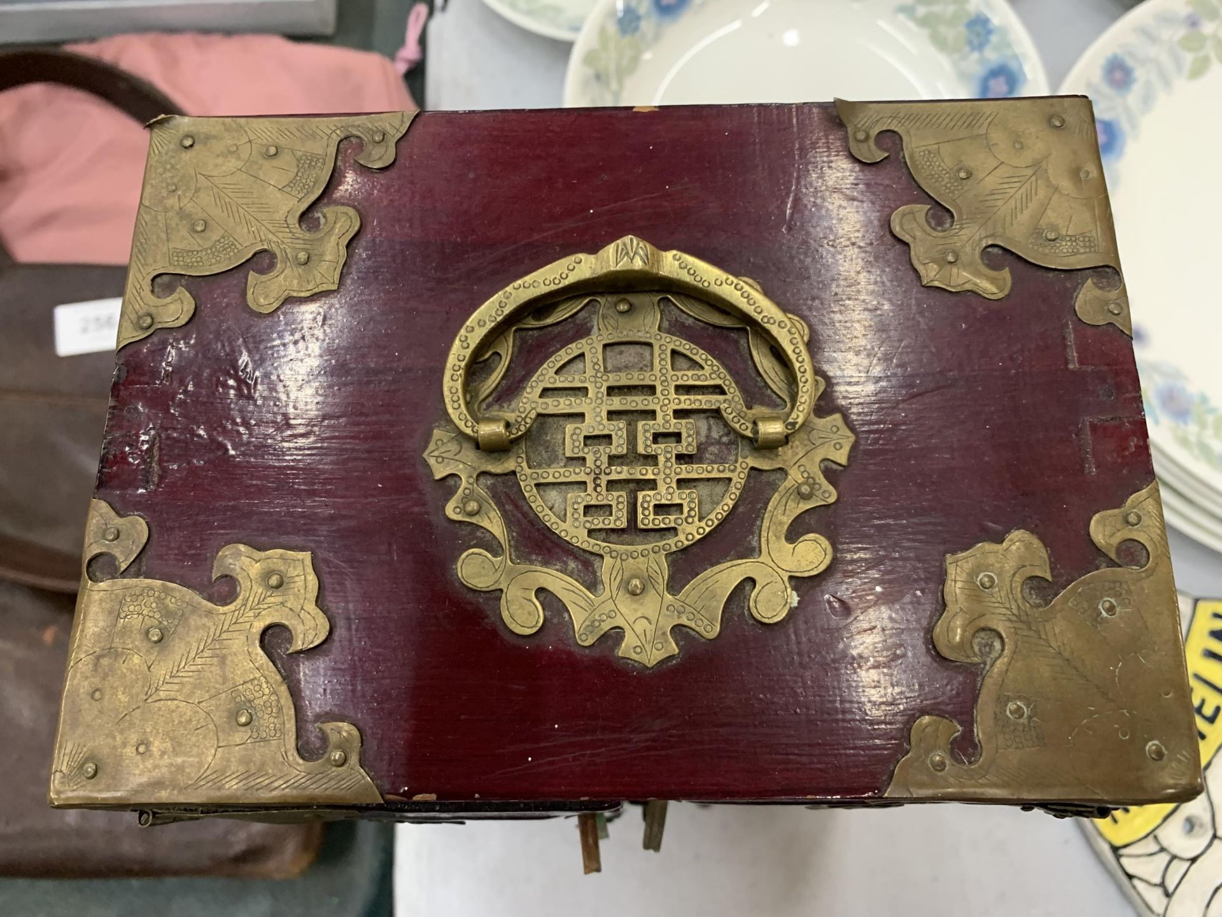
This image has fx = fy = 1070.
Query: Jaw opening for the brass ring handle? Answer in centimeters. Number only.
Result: 8
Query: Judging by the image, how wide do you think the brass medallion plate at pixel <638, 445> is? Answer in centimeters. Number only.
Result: 9
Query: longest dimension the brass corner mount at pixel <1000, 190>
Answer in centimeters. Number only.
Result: 8
